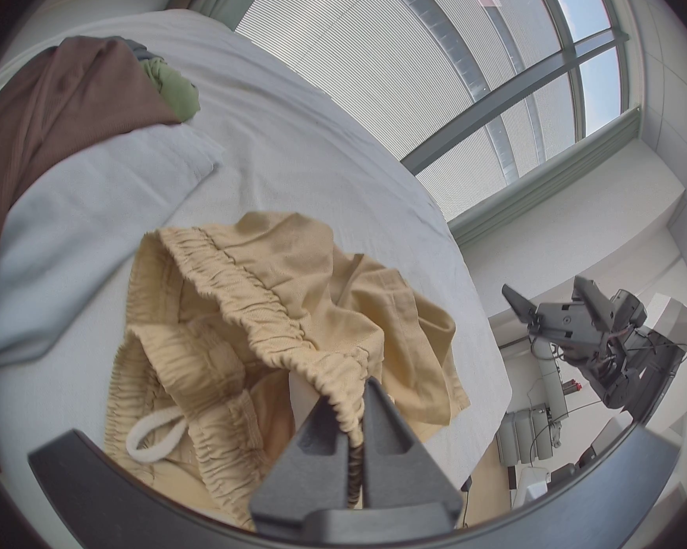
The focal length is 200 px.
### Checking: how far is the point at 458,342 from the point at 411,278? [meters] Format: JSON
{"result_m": 0.216}

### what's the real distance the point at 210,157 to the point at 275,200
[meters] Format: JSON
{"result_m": 0.092}

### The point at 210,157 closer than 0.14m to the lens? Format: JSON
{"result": false}

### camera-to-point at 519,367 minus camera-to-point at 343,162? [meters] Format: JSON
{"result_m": 1.296}

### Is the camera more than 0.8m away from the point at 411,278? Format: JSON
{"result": false}

